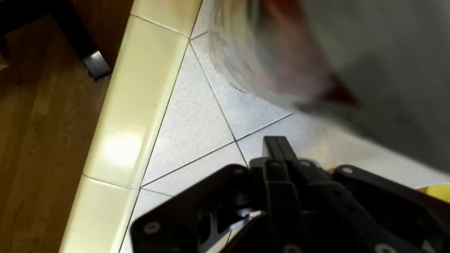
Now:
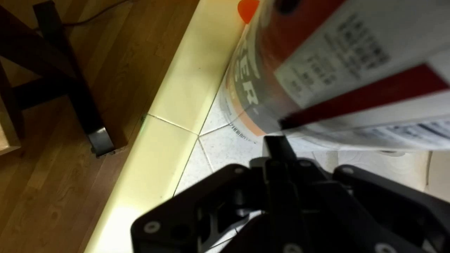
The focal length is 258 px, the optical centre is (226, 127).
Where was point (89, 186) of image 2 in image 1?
[93, 111]
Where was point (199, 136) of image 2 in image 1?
[190, 39]
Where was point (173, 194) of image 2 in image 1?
[168, 102]
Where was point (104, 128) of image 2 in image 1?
[98, 52]
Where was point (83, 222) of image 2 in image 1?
hidden
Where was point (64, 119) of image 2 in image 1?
[54, 42]
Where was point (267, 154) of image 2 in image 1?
on the gripper
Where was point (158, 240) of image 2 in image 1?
on the gripper
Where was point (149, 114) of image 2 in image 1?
[132, 14]
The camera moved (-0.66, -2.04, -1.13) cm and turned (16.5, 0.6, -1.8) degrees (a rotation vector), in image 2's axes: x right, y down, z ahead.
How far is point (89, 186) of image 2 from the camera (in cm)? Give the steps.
Match in image 1: (93, 111)
Lens distortion: small
With the camera's turn undone = (93, 111) rotated by (-16.5, -0.6, 1.8) degrees = (86, 182)
Shift in y = 182 - 186 = -4 px, too small to triangulate
Depth by eye ≈ 106.0 cm
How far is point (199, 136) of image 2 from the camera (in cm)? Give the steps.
Match in image 1: (190, 39)
Lens distortion: small
With the camera's turn undone = (190, 39) rotated by (-16.5, -0.6, 1.8) degrees = (191, 115)
Shift in y = 115 - 136 = -21 px
Pixels from centre = 115 - 127 = -12 px
Depth = (focal length * move down - pixels from centre * move ahead) / shift = (258 * (-2.04) - (-12) * (-1.13)) / (-21) = (-526.32 - 13.56) / (-21) = -539.88 / (-21) = 25.7 cm
